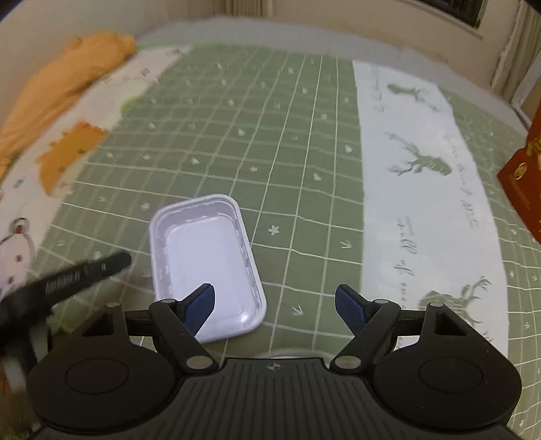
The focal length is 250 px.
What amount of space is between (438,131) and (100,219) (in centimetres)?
73.3

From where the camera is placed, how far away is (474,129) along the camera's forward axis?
52.1 cm

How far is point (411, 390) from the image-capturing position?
0.041m

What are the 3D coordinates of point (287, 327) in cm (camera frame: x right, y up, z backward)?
(1.6, -11.4, -28.1)

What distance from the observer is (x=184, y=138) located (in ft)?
1.423

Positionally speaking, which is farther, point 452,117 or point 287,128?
point 452,117

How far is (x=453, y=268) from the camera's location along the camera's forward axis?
0.320m

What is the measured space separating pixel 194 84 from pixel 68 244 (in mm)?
471

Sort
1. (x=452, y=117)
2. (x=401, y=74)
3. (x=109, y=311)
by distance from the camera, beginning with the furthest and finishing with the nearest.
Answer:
(x=401, y=74), (x=452, y=117), (x=109, y=311)

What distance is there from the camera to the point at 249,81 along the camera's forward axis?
54.2 centimetres

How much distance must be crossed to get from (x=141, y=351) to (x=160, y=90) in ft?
2.175

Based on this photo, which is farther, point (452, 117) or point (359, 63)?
point (359, 63)

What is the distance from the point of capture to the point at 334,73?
0.588 m

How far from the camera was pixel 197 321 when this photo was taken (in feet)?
0.353

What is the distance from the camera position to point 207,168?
15.63 inches

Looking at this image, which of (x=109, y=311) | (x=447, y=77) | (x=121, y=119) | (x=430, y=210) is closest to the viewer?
(x=109, y=311)

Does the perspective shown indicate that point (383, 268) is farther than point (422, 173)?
No

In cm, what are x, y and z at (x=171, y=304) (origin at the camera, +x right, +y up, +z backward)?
(-4.3, -3.2, -9.8)

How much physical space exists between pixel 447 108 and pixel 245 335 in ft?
2.539

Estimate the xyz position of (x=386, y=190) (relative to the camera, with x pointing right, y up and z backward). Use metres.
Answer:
(0.187, 0.065, -0.389)

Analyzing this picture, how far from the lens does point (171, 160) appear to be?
40.6 cm

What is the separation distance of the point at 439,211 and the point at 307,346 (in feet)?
1.042

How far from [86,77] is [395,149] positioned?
95.3cm
